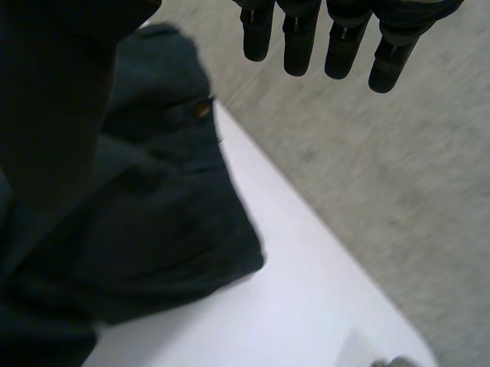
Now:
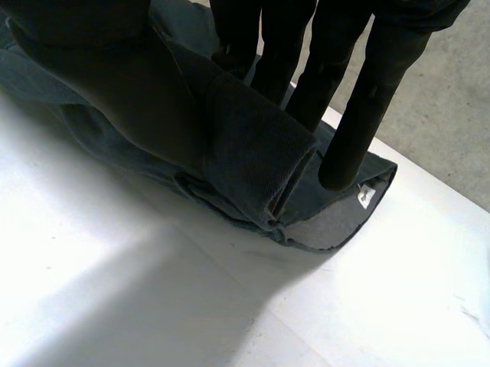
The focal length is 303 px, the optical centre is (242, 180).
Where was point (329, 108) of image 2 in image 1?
[258, 149]
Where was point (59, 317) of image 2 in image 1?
out of view
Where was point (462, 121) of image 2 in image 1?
[371, 195]
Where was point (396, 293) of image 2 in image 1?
out of view
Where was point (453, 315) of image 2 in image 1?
out of view
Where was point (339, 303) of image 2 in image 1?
out of view
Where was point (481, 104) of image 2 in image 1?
[389, 184]
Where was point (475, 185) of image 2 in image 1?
[371, 258]
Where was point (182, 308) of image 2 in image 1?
out of view
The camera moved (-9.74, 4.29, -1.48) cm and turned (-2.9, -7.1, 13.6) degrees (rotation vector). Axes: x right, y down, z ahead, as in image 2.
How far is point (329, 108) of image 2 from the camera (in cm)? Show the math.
Same point in image 1: (258, 149)
Lens distortion: small
Without the rotation = (258, 149) rotated by (2.9, 7.1, -13.6) degrees = (286, 126)
Shift in x = 286 - 329 = -43 px
Pixels from centre = 286 - 242 = 44 px
Depth = (focal length * move right - pixels from centre * move ahead) / shift = (303 * (-9.74) - 44 * (-1.48)) / (-43) = (-2951.22 - (-65.12)) / (-43) = -2886.1 / (-43) = 67.1 cm
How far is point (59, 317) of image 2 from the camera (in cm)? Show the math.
Same point in image 1: out of view, so can't triangulate
Estimated depth ~ 14.3 cm
